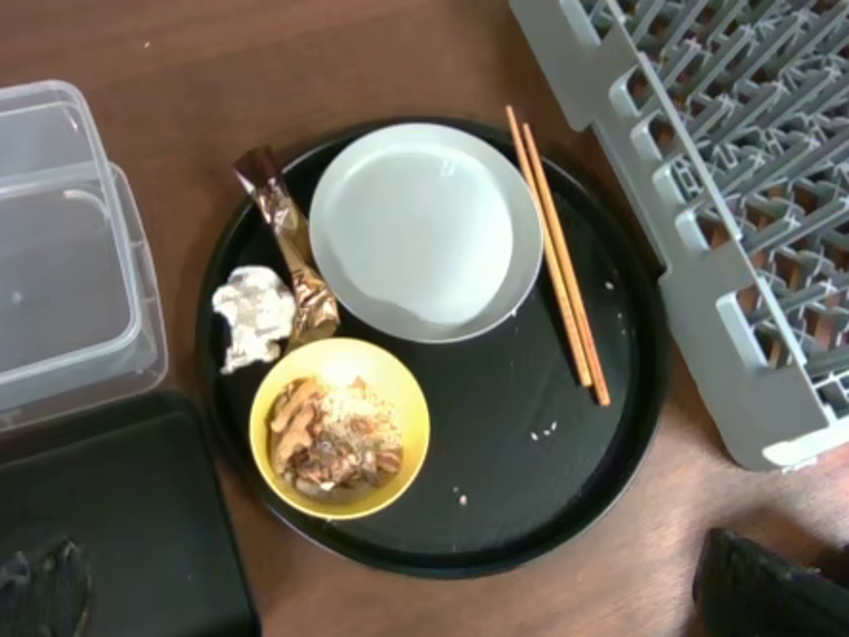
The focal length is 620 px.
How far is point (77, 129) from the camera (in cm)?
41.6
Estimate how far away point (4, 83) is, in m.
0.51
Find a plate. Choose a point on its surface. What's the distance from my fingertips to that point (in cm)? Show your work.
Where the fingertips would meet: at (393, 565), depth ~ 9.5 cm
Plate: at (425, 213), depth ~ 51.5 cm
Ahead = object depth - fingertip depth = 51.5 - 9.5 = 42.0 cm
Right of the fingertips ~ 2.2 cm
Down from the fingertips ~ -14.3 cm
Total distance = sqrt(ahead**2 + right**2 + down**2) = sqrt(42.0**2 + 2.2**2 + (-14.3)**2) = 44.4 cm
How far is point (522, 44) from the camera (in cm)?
58.2
